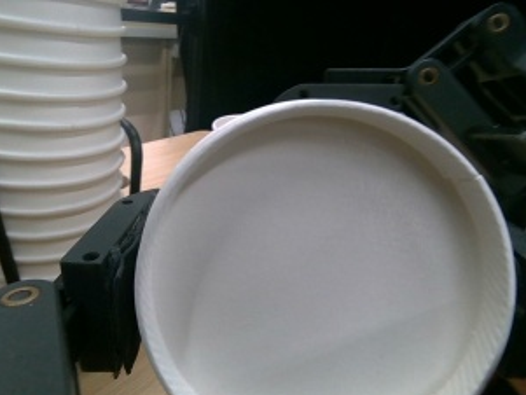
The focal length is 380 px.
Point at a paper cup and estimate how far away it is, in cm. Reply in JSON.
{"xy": [324, 263], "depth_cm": 8.2}
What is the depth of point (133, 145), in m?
0.221
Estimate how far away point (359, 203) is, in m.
0.081
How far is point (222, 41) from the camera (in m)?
1.309
